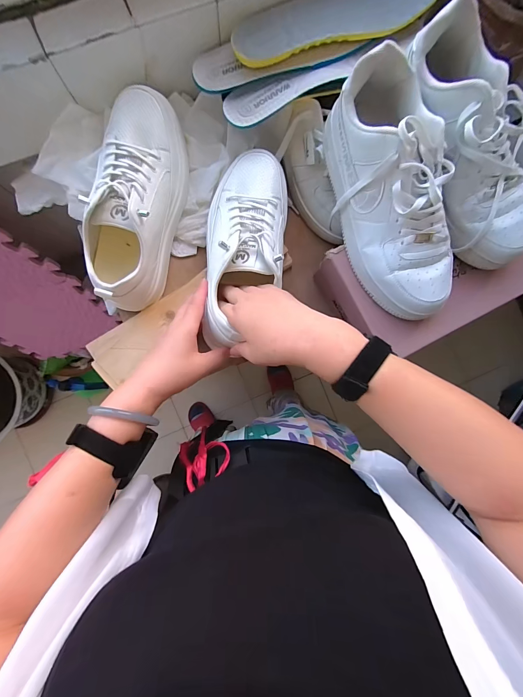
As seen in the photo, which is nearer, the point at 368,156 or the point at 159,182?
the point at 368,156

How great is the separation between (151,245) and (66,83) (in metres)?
0.208

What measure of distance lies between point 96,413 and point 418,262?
0.384 meters

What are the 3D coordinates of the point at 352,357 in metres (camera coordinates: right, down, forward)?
(0.079, 0.008, 0.265)

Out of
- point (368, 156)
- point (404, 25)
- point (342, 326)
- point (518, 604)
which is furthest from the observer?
point (404, 25)

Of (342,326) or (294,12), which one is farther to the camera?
(294,12)

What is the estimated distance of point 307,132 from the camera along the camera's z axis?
0.417m

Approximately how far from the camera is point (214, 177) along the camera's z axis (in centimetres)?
44.3

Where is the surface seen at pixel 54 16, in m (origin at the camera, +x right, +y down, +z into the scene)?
(-0.226, -0.362, 0.334)

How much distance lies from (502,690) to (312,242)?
49.5 cm

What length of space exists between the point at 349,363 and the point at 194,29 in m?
0.441

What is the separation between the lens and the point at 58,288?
682 mm

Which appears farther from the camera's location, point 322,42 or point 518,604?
point 322,42

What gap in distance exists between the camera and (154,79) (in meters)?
0.403

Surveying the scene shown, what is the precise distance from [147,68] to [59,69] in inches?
4.00

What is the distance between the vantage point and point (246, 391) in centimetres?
132.7

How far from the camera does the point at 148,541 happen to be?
311mm

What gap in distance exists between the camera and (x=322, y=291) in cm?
48.8

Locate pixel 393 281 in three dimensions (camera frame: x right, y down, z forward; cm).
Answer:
(15.5, -7.8, 35.8)

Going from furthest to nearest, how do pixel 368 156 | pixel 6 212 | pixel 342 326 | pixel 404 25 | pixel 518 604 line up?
pixel 6 212, pixel 404 25, pixel 368 156, pixel 342 326, pixel 518 604

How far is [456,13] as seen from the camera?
0.303 m

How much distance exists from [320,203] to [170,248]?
0.775 ft

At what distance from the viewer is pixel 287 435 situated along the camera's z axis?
386 millimetres
